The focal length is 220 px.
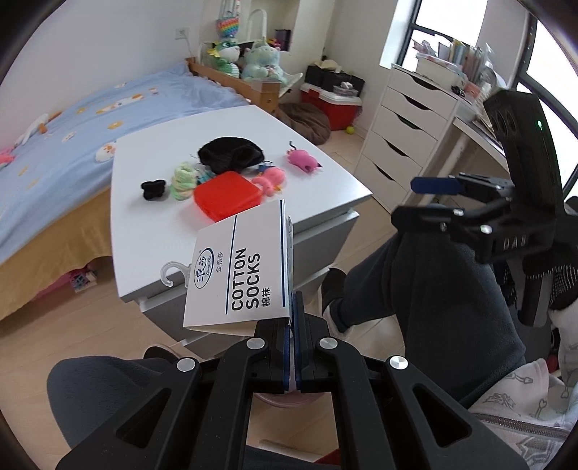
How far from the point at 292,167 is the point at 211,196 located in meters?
0.142

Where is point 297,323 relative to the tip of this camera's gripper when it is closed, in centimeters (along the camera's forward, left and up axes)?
(-3.6, -0.3, 0.0)

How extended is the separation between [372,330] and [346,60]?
6.309 ft

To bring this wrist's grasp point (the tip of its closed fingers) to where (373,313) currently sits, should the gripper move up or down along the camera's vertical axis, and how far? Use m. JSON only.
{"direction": "down", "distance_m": 0.109}

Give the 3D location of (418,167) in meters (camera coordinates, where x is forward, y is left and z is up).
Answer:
(0.822, -0.557, 0.343)

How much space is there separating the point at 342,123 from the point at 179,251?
171.6cm

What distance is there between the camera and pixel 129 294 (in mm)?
167

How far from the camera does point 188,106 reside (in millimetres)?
611

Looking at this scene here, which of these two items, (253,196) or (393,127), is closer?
(253,196)

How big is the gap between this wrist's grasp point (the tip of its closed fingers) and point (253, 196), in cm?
14.4

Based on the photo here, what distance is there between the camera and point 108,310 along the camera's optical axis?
552mm

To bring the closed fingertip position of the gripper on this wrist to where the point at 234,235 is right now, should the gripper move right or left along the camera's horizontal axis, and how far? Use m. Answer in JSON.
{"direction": "left", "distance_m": 0.035}

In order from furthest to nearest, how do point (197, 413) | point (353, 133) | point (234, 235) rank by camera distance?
point (353, 133)
point (234, 235)
point (197, 413)

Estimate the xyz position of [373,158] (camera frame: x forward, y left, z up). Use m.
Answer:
(1.013, -0.416, 0.439)

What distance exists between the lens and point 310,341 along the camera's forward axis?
84 mm

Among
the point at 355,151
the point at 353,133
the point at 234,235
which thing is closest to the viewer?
the point at 234,235

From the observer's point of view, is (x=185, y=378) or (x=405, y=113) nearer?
(x=185, y=378)

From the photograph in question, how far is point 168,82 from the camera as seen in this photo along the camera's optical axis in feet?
2.784

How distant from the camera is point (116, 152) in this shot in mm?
297

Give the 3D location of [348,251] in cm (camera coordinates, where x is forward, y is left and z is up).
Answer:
(87.8, -23.1, -2.6)

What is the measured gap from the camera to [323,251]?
37.5 centimetres

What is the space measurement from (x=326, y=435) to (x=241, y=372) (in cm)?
64.5

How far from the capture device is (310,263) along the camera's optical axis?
0.387m

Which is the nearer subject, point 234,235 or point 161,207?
point 234,235

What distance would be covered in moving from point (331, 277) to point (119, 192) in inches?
25.81

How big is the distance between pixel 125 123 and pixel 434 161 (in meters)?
1.227

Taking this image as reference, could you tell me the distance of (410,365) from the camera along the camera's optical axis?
0.203 feet
